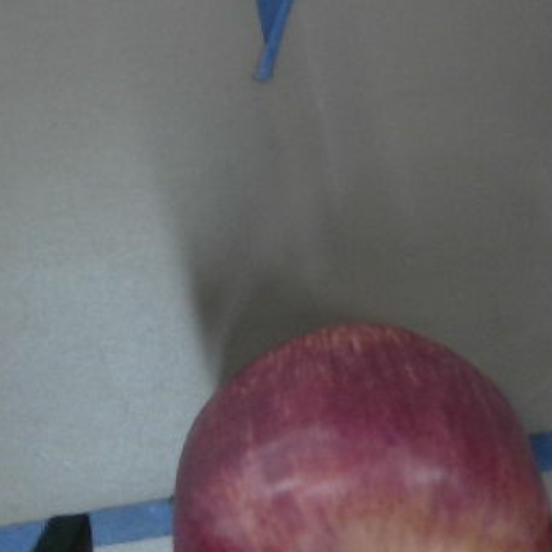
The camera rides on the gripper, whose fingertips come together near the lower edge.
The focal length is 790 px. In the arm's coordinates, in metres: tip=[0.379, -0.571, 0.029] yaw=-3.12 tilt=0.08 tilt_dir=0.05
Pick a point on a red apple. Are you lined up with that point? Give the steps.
Red apple: at (363, 511)
Where the gripper would land: (328, 528)
Error right in the picture: about 0.006 m
Error up in the picture: about 0.018 m
Picture right, in the arm's axes = (cos(yaw), sin(yaw)) = (cos(-3.12), sin(-3.12)) = (-1.000, -0.022)
Picture up, in the arm's axes = (-sin(yaw), cos(yaw)) = (0.022, -1.000)
Move = error right * picture right + error up * picture up = 0.006 * (-1.000, -0.022) + 0.018 * (0.022, -1.000) = (-0.006, -0.018) m
Goal = tip + move = (0.379, -0.571) + (-0.006, -0.018) = (0.373, -0.589) m
Length of the move = sqrt((-0.006)^2 + (-0.018)^2) = 0.019 m
Lined up (within 0.02 m)? 0.019 < 0.02, so yes
